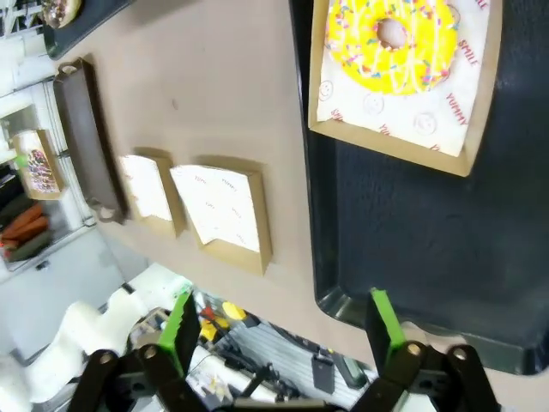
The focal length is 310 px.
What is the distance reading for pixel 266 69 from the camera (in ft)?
0.955

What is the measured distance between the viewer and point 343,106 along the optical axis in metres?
0.236

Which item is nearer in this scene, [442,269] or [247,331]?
[442,269]

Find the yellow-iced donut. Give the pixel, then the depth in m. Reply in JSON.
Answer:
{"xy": [395, 72], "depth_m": 0.184}

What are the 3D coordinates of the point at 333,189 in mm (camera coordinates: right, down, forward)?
(56, -23, 299)

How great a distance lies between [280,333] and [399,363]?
741mm

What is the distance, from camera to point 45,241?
3.180 metres

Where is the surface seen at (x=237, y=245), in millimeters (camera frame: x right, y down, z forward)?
(-57, 49, 453)

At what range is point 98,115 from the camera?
0.538 metres

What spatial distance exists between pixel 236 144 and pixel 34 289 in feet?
14.331

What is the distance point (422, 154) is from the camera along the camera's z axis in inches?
8.18

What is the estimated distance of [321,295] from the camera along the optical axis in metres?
0.353

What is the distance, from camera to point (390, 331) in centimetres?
10.0

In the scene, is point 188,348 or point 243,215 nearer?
point 188,348

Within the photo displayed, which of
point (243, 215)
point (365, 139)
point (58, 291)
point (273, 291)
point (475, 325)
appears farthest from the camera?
point (58, 291)

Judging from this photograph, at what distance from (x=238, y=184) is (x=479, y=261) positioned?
0.924ft

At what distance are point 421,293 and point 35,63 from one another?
4.196m

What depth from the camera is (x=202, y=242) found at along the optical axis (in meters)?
0.468
